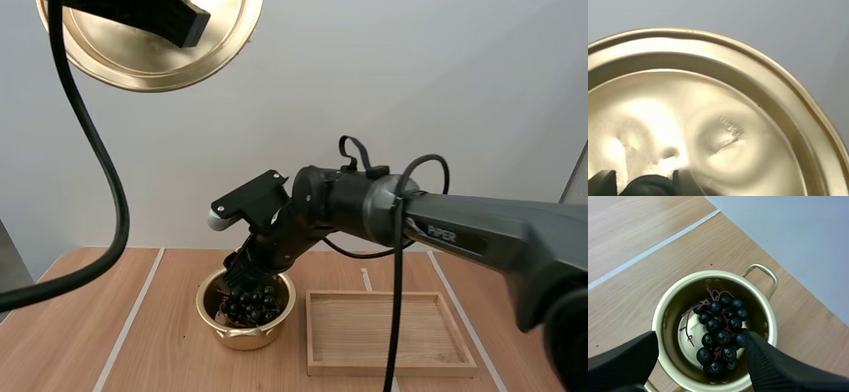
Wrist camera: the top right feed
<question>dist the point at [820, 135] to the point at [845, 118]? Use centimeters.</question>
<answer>Around 47.8 centimeters.</answer>
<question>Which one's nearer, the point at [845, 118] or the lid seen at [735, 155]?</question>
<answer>The closer one is the lid seen at [735, 155].</answer>
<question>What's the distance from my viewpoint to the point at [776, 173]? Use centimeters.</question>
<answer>Looks like 13.8 centimeters.</answer>
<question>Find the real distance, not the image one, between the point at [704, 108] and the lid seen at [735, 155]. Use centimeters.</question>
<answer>About 2.5 centimeters.</answer>
